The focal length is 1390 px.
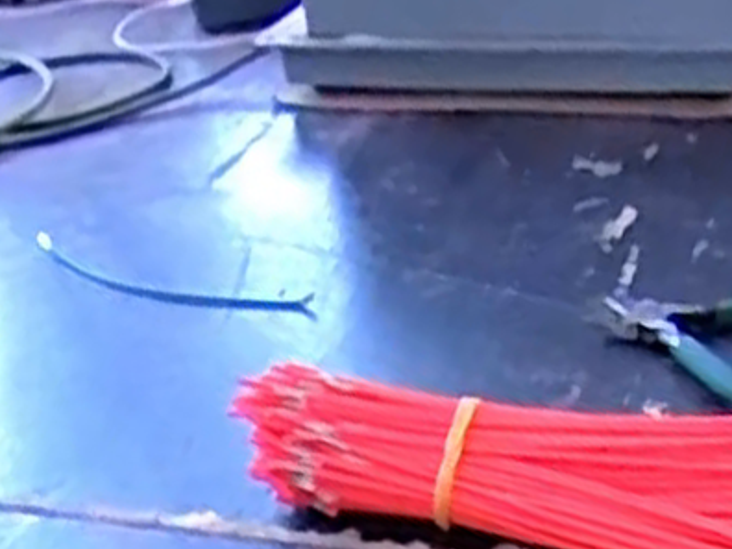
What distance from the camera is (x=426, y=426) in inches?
20.81

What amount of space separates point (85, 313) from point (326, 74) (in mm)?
290

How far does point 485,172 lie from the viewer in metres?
0.826

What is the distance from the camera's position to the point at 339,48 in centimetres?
94.3

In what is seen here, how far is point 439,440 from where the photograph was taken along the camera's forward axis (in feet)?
1.714

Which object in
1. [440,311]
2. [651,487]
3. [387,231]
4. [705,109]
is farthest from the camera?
[705,109]

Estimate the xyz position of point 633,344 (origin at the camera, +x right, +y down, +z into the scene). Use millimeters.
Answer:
(121, 32, 624)

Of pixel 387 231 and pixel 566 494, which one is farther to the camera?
pixel 387 231

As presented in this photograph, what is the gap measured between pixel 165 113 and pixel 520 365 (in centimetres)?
44.3

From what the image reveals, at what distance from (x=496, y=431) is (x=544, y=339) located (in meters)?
0.128

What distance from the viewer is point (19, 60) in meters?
1.091

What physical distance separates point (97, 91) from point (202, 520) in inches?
21.54

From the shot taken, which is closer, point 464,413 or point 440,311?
point 464,413

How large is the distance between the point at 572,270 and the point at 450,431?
20.0cm

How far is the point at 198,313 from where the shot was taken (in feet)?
2.343

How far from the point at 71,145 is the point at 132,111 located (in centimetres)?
6.1

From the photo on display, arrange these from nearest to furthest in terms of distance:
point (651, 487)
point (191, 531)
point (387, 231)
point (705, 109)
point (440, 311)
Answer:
point (651, 487) < point (191, 531) < point (440, 311) < point (387, 231) < point (705, 109)

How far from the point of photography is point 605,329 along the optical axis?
0.637 m

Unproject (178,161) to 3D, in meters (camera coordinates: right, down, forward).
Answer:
(-0.121, -0.073, 0.920)

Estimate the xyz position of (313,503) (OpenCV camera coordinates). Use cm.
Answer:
(-2.0, 8.7, 53.3)

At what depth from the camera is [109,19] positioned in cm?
118.5

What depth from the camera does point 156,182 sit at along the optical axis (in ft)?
2.923

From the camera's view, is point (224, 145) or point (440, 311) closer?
point (440, 311)
